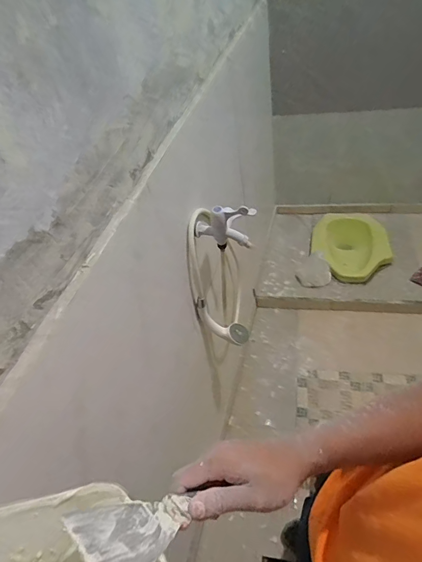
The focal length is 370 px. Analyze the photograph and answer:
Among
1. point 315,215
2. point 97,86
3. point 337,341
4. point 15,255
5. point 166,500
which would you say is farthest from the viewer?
point 315,215

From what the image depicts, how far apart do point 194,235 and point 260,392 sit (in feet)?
2.834

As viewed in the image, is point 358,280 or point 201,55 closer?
point 201,55

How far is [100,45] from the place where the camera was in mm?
551

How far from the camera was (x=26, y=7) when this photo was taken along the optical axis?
41.0cm

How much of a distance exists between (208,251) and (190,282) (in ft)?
0.411

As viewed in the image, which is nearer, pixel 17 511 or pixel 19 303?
pixel 17 511

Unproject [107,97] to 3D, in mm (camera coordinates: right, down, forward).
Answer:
(-157, -279, 570)

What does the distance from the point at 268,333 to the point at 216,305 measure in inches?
25.48

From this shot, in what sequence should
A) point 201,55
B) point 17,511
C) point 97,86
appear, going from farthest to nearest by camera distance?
point 201,55
point 97,86
point 17,511

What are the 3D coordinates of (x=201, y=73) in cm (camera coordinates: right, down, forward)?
(-2.3, -50.5, 91.2)

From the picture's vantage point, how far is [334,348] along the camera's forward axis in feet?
5.272

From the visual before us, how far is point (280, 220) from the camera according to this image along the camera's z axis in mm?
2105

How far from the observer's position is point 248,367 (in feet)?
5.142

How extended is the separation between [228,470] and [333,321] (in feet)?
4.696

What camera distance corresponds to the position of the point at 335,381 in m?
1.530

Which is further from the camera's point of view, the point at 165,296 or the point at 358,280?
the point at 358,280

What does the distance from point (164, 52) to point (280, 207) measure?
4.706 feet

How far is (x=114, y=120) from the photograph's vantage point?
58.9 cm

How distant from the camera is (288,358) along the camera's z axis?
1597mm

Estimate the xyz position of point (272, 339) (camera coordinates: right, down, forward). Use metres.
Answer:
(0.273, 0.262, 1.667)

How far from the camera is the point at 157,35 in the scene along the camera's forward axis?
2.290 ft
